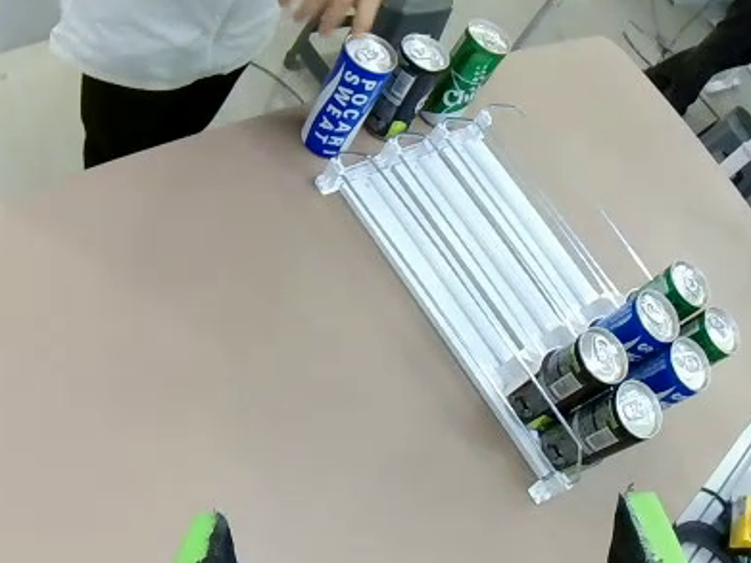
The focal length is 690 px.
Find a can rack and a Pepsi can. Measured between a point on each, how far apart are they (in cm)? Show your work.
Can rack: at (502, 277), depth: about 72.3 cm
Pepsi can: at (644, 323), depth: about 57.6 cm
Offset in the image plane: about 11.6 cm
Depth offset = 72.3 - 57.6 = 14.7 cm
Total distance = sqrt(offset in the image plane^2 + depth offset^2) = sqrt(11.6^2 + 14.7^2) = 18.7 cm
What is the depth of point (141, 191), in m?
0.597
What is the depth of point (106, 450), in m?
0.498
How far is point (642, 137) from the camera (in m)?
0.972
